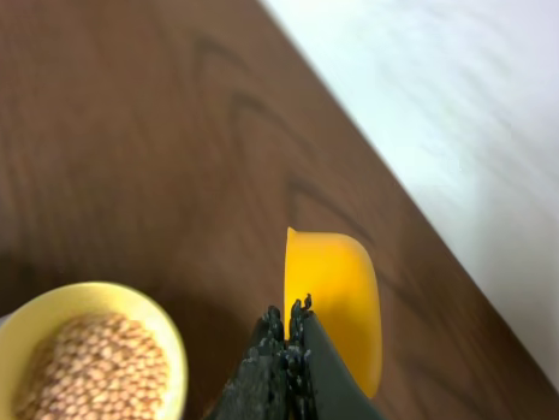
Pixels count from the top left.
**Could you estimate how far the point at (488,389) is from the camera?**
346 mm

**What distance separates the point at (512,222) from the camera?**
315 mm

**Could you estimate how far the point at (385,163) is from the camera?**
421 mm

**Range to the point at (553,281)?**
307 mm

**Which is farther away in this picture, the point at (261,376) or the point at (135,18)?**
the point at (135,18)

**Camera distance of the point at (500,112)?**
281 mm

